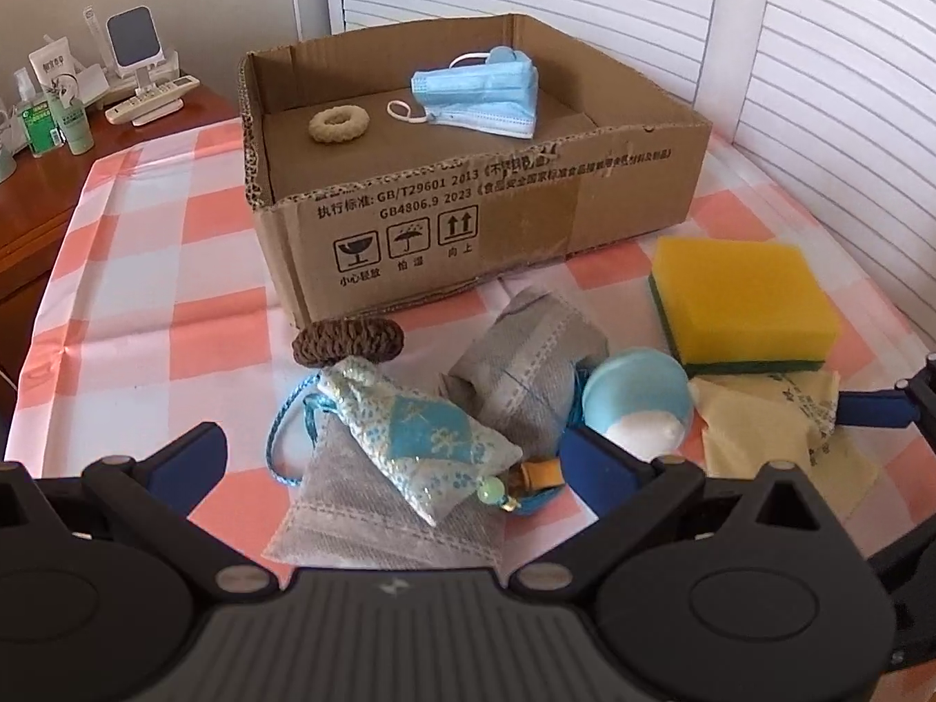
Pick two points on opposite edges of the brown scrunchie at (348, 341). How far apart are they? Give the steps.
Actual size ≈ 4.8 cm
Edges: (291, 345), (404, 337)
Size in the image = √((404 - 291)² + (345 - 337)²) = 113 px
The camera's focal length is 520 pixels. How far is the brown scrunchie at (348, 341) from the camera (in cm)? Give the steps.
Distance = focal length × actual size / size in the image = 520 × 4.8 / 113 = 22.1 cm
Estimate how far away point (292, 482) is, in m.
0.20
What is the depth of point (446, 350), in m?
0.24
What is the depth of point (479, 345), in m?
0.22
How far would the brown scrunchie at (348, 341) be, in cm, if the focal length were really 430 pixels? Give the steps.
Distance = focal length × actual size / size in the image = 430 × 4.8 / 113 = 18.3 cm
